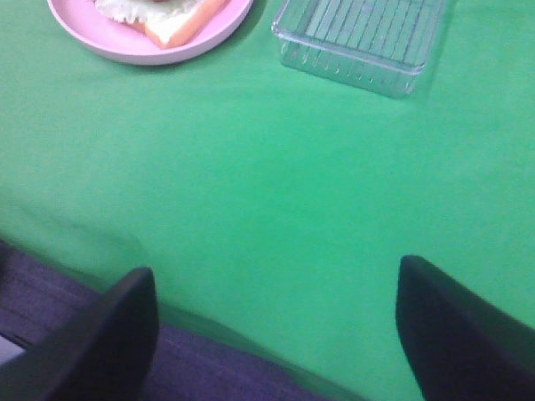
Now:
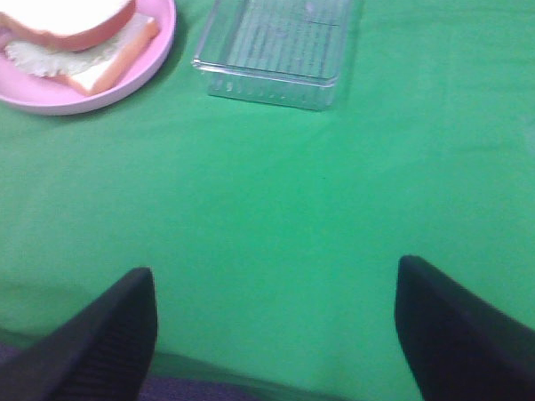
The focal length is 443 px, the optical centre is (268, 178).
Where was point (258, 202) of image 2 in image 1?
[318, 184]
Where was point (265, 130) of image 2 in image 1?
[336, 110]
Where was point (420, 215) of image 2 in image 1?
[487, 226]
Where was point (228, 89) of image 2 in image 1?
[304, 61]
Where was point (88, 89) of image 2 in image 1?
[164, 41]
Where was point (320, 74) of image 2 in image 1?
[403, 58]
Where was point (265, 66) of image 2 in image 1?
[346, 41]
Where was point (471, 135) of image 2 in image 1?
out of view
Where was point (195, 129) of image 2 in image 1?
[265, 98]
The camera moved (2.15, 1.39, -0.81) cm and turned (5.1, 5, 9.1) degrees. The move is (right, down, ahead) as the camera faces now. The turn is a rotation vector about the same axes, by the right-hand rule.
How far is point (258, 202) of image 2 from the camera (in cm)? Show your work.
In image 1: (318, 184)
Lens distortion: small
With the camera's turn undone = (318, 184) rotated by (-5.1, -5, -9.1) degrees = (283, 218)
Shift in x = 283 − 258 = 25 px
Pixels from centre = 283 − 268 = 15 px
Depth = (focal length × move right − pixels from centre × move ahead) / shift = (443 × 2.15 − 15 × (-0.81)) / 25 = (952.45 − (-12.15)) / 25 = 964.6 / 25 = 38.6 cm
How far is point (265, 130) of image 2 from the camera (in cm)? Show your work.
In image 1: (336, 110)
Lens distortion: small
With the camera's turn undone = (336, 110) rotated by (-5.1, -5, -9.1) degrees = (288, 144)
Shift in x = 288 − 265 = 23 px
Pixels from centre = 288 − 268 = 20 px
Depth = (focal length × move right − pixels from centre × move ahead) / shift = (443 × 2.15 − 20 × (-0.81)) / 23 = (952.45 − (-16.2)) / 23 = 968.65 / 23 = 42.1 cm
